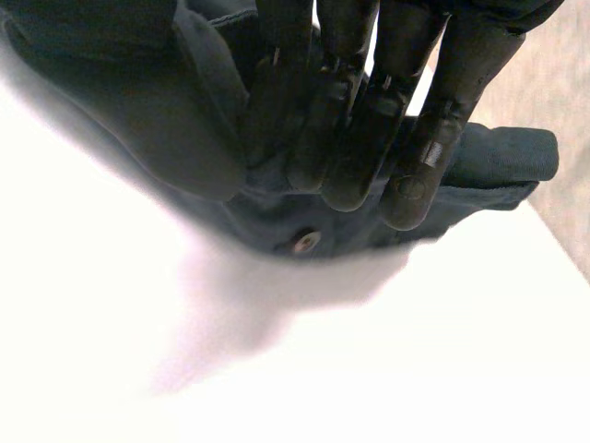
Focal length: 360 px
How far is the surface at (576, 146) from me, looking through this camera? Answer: About 55.3 centimeters.
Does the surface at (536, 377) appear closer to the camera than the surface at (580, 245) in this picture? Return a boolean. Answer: True
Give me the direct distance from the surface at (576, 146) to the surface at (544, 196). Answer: About 8.6 centimeters.
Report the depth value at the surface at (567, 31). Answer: About 55.9 centimeters.
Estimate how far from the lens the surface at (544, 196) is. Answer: About 58.7 centimeters.
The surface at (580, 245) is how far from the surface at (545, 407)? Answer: About 29.2 centimeters.
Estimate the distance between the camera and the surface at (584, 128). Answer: About 54.4 centimeters.
